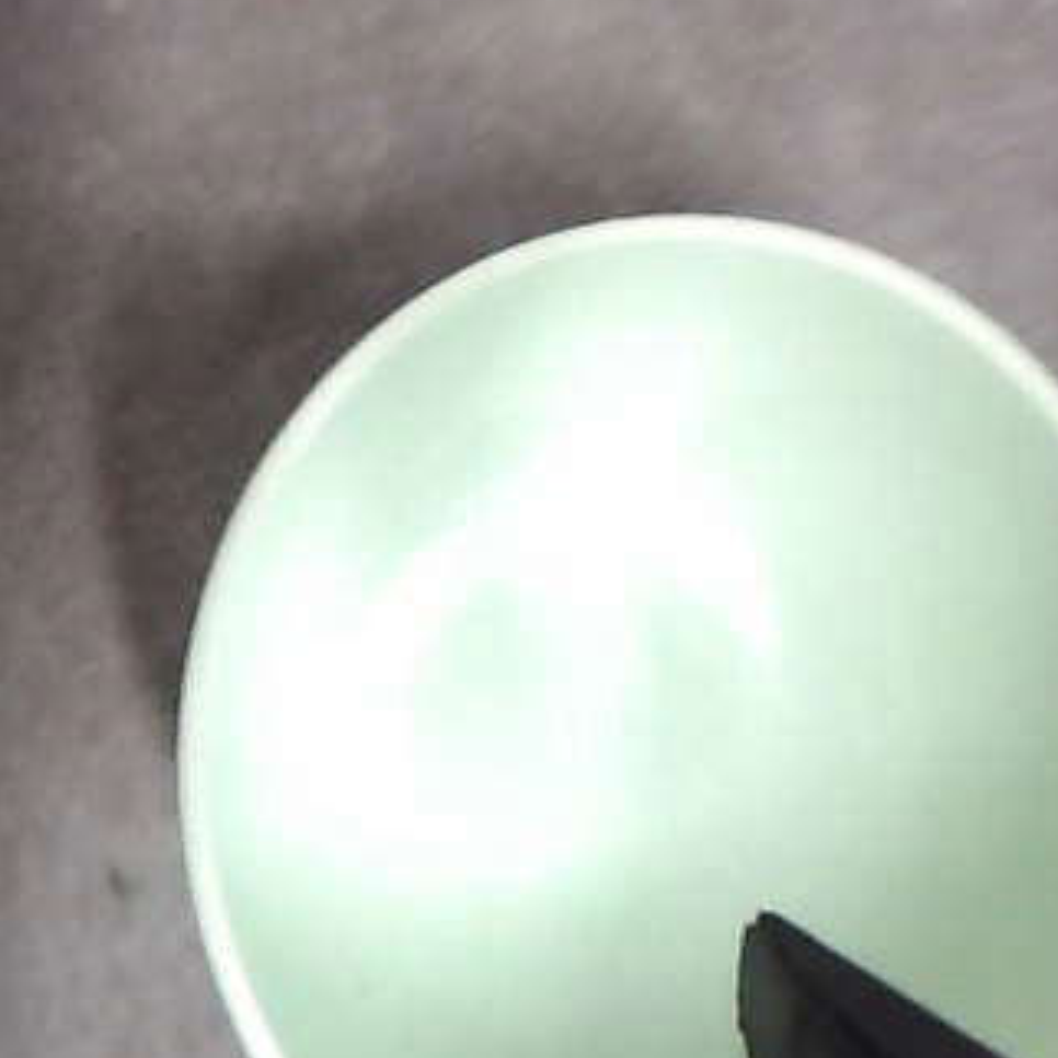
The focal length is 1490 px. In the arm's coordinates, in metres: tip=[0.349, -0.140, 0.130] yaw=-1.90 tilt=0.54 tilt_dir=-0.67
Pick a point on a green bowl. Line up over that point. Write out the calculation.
Green bowl: at (685, 586)
Going straight down, the gripper lands at: (255, 924)
Offset right in the image ~ 0.074 m
Offset up in the image ~ 0.050 m
Image right, in the arm's axes = (cos(yaw), sin(yaw)) = (cos(-1.90), sin(-1.90)) = (-0.323, -0.946)
Image up, in the arm's axes = (-sin(yaw), cos(yaw)) = (0.946, -0.323)
Move = offset right * image right + offset up * image up = 0.074 * (-0.323, -0.946) + 0.050 * (0.946, -0.323) = (0.023, -0.086) m
New position = tip + move = (0.349, -0.140) + (0.023, -0.086) = (0.372, -0.226) m
Length of the move = sqrt(0.023**2 + (-0.086)**2) = 0.089 m
Lined up to begin with (within 0.02 m)? 0.089 >= 0.02, so no
